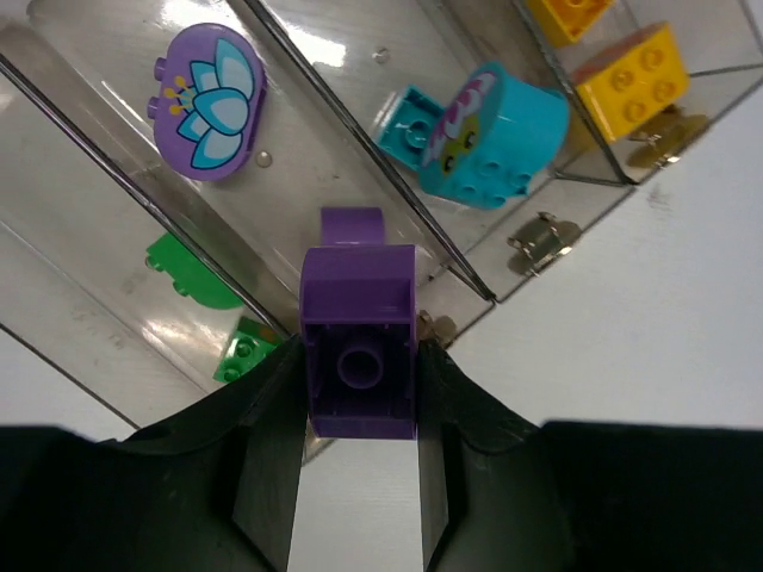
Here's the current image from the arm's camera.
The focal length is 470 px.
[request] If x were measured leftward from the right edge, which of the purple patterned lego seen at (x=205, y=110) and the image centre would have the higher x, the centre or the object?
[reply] the object
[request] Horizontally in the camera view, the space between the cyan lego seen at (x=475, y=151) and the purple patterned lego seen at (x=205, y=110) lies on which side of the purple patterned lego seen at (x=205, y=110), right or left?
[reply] right
